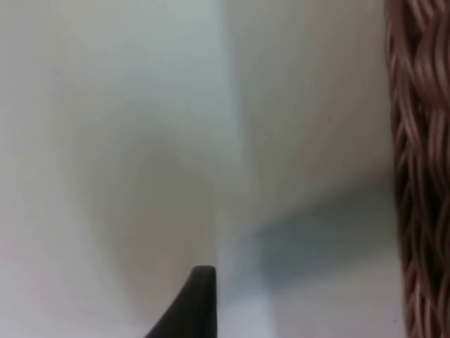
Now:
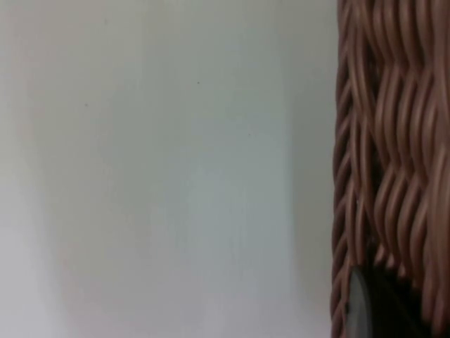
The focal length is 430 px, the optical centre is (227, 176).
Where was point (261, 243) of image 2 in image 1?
out of view
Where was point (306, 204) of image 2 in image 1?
out of view
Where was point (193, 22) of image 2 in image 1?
out of view
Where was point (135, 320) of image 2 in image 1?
out of view
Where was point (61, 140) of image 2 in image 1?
out of view
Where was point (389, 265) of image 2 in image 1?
moved
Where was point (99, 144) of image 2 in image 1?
out of view
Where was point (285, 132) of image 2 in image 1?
out of view
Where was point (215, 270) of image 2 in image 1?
out of view
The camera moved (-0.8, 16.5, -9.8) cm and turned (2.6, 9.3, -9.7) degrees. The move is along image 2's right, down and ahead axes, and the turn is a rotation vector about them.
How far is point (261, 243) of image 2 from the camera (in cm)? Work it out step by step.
Same point in image 1: out of view, so can't triangulate
Depth by eye ≈ 27.8 cm
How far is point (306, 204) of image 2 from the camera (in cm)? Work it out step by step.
Same point in image 1: out of view, so can't triangulate
Depth by eye ≈ 28.7 cm
